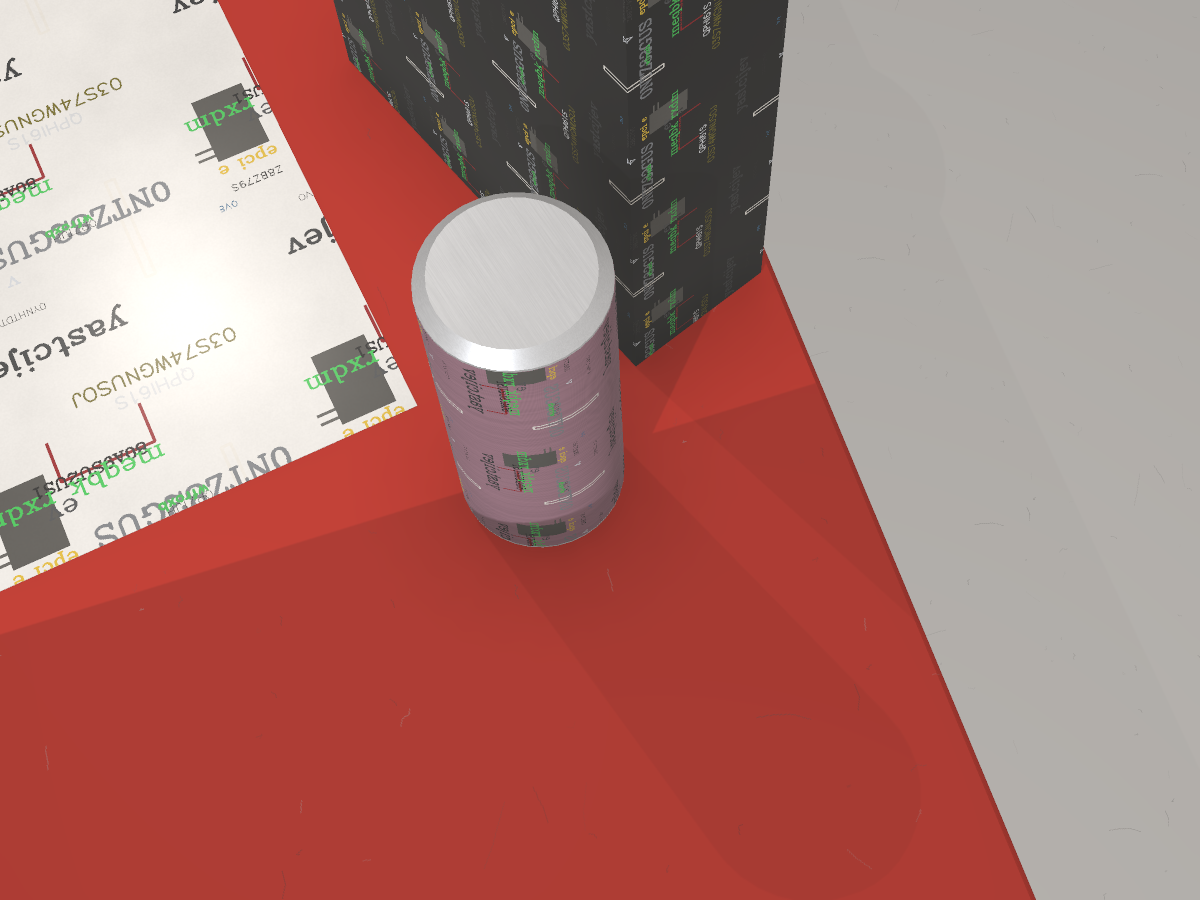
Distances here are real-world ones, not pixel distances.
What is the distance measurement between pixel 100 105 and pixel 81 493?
152 mm

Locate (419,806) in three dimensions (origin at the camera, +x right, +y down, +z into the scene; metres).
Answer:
(-0.055, 0.108, 0.545)

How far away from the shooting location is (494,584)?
57.3 cm

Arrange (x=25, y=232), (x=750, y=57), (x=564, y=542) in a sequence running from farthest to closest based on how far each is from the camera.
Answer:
(x=25, y=232) > (x=564, y=542) > (x=750, y=57)

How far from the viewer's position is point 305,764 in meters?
0.551

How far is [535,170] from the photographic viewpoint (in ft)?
1.834

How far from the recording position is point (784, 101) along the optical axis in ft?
5.482

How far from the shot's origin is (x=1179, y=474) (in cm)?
150.8

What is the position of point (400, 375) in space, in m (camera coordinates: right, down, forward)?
(-0.067, -0.025, 0.604)

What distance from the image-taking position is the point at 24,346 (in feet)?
2.010

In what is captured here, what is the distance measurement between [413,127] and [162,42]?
4.04 inches

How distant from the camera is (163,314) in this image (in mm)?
616

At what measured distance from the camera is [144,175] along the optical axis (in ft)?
2.096

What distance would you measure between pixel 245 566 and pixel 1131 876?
99.5 cm

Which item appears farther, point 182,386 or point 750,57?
point 182,386

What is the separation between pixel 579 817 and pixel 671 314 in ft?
0.539

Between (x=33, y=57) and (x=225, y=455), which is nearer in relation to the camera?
(x=225, y=455)

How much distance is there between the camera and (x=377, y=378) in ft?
1.980

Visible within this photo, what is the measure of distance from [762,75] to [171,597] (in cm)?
24.7

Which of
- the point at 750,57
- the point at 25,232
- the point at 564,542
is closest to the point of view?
the point at 750,57

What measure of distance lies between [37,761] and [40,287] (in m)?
0.167

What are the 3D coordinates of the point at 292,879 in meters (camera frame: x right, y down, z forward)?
(-0.092, 0.128, 0.537)
